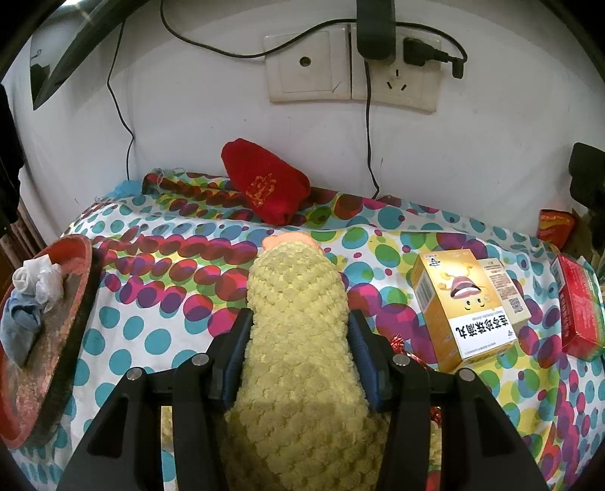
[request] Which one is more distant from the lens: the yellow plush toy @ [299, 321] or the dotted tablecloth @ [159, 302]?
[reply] The dotted tablecloth.
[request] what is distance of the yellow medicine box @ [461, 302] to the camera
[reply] 11.9 centimeters.
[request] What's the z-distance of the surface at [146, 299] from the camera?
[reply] 17.4 centimeters.
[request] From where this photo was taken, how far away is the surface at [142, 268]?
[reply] 20.2 centimeters.
